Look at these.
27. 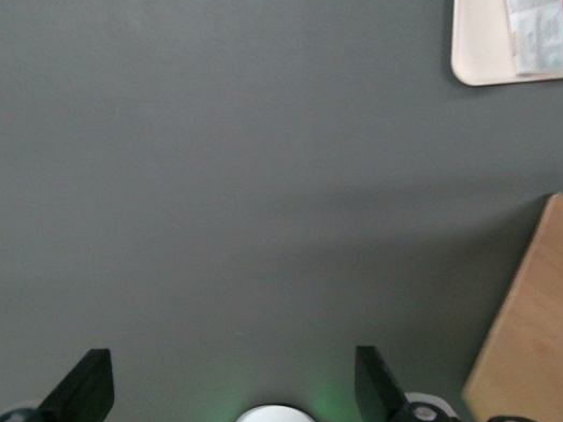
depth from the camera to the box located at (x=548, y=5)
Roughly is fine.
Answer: ~52 centimetres
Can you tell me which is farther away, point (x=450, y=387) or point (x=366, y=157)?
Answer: point (x=450, y=387)
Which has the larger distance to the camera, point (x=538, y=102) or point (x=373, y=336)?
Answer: point (x=373, y=336)
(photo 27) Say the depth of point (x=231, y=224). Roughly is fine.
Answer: ~61 centimetres
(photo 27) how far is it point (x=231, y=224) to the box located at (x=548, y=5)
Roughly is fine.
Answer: ~49 centimetres
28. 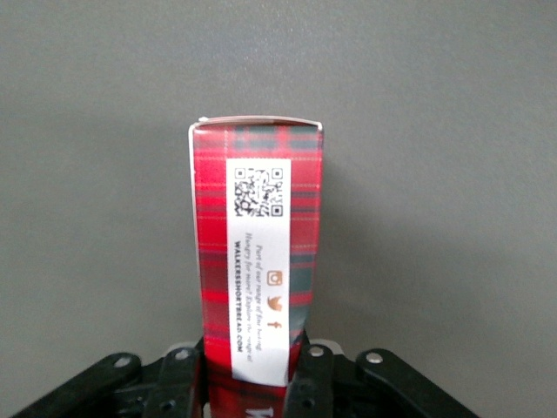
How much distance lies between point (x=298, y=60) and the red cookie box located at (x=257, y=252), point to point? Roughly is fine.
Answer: ~14 centimetres
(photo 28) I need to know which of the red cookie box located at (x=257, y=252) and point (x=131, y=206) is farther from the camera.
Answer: point (x=131, y=206)
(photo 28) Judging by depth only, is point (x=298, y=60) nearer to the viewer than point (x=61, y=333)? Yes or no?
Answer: yes
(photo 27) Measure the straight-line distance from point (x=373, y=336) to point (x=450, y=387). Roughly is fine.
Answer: ~17 centimetres
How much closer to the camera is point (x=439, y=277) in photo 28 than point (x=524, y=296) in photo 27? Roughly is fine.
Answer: 38 centimetres
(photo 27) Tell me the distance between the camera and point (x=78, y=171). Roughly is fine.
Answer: ~58 centimetres
